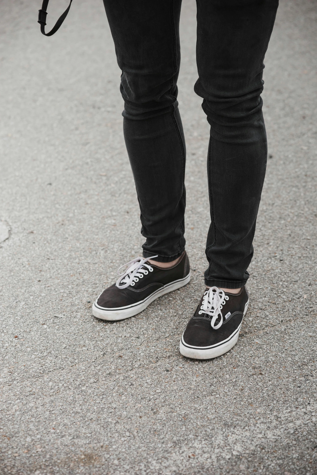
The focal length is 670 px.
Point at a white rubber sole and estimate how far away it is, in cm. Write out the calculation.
Position in the image: (138, 305)
Endpoints: (97, 318), (189, 280)
Size in the image = √((189 − 97)² + (318 − 280)²) = 100 px
Physical size ≈ 25.0 cm
Depth = focal length × physical size ÷ size in the image = 670 × 25.0 ÷ 100 = 167.5 cm
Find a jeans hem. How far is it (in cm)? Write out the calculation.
Position in the image: (162, 257)
Endpoints: (143, 256), (179, 256)
Size in the image = 179 − 143 = 36 px
Physical size ≈ 9.5 cm
Depth = focal length × physical size ÷ size in the image = 670 × 9.5 ÷ 36 = 176.8 cm
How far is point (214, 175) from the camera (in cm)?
153.0
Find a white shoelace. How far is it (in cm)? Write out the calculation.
Position in the image: (214, 305)
Endpoints: (214, 287), (214, 328)
Size in the image = 328 − 287 = 41 px
Physical size ≈ 9.9 cm
Depth = focal length × physical size ÷ size in the image = 670 × 9.9 ÷ 41 = 161.8 cm
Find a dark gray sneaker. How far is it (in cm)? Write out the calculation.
Position in the image: (140, 288)
Endpoints: (92, 312), (188, 262)
Size in the image = √((188 − 92)² + (312 − 262)²) = 108 px
Physical size ≈ 27.7 cm
Depth = focal length × physical size ÷ size in the image = 670 × 27.7 ÷ 108 = 171.8 cm
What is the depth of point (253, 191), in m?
1.519
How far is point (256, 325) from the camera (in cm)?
165.8
